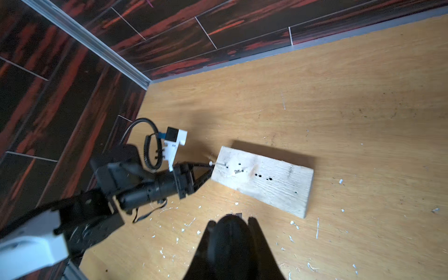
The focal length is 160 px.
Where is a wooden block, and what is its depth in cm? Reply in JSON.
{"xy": [277, 182], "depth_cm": 29.2}
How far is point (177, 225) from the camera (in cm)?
41.1
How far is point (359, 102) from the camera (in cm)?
30.8
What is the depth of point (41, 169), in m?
0.513
